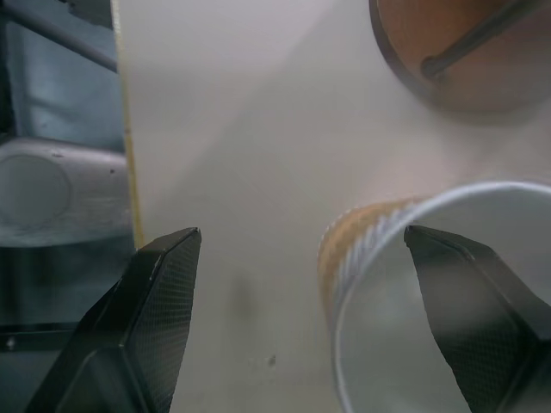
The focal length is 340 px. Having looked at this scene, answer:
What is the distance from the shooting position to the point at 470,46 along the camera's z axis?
129 millimetres

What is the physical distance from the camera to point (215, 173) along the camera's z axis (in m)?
0.15

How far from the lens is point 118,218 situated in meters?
0.32

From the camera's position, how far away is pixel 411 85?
0.15 meters

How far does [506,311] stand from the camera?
6.3cm

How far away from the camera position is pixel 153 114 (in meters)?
0.15

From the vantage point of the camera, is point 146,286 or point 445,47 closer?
point 146,286

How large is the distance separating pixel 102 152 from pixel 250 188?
0.727 ft

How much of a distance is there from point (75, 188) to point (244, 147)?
0.676 ft

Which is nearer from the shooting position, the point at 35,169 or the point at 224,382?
the point at 224,382

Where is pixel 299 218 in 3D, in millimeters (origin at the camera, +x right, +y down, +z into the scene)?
(13, 5, 156)

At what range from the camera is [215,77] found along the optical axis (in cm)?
15.2

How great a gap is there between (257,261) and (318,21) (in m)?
0.11

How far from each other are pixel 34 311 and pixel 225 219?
90.9cm

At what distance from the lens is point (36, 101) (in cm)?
86.5

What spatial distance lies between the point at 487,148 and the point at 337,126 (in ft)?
0.23

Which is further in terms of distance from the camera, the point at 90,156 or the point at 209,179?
the point at 90,156

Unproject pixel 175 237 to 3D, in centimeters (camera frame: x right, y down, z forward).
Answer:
(-2.5, 0.8, 8.8)

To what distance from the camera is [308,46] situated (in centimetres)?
15.3

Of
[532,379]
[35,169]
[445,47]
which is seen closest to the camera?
[532,379]

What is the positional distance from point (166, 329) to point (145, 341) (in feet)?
0.03

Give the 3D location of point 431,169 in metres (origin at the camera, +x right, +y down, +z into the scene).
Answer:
(0.074, -0.018, 0.157)

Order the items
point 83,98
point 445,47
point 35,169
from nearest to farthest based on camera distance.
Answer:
point 445,47 < point 35,169 < point 83,98
